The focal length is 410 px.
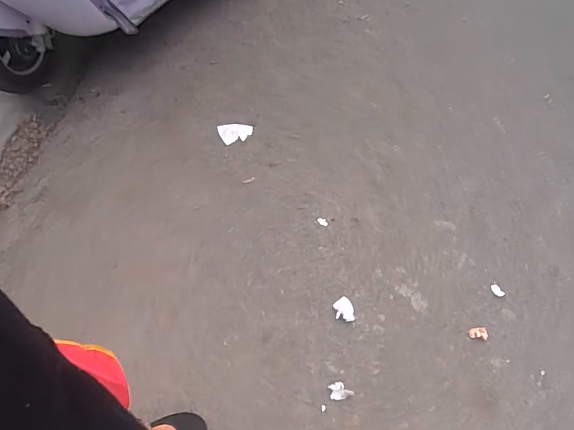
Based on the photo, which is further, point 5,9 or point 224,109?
point 224,109

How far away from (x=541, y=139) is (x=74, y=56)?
189.4 centimetres

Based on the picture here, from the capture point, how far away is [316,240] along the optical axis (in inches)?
56.17

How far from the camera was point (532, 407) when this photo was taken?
3.610 ft

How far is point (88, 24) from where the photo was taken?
1624 millimetres

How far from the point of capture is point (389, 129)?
67.02 inches

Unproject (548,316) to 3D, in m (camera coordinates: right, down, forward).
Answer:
(0.786, 0.306, 1.232)

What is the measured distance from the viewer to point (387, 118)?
1.742 meters

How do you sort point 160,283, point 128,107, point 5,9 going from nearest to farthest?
point 160,283 → point 5,9 → point 128,107

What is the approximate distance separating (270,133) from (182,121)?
41.3cm

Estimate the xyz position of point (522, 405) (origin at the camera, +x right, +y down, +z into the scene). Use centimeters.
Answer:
(63.3, 51.3, 110.1)

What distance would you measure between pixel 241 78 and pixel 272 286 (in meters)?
1.112

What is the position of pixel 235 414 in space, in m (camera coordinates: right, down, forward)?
(-0.141, 0.541, 1.127)

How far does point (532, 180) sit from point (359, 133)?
678 millimetres

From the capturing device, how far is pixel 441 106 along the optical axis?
173.4cm

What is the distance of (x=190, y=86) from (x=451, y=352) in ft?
5.077

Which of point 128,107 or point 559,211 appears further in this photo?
point 128,107

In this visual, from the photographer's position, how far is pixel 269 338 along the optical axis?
1.236 meters

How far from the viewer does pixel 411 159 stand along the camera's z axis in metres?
1.589

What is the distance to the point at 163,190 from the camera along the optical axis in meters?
1.622

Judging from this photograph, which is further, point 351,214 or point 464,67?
point 464,67

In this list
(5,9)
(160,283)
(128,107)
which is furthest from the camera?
(128,107)

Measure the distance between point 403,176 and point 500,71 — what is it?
810 millimetres
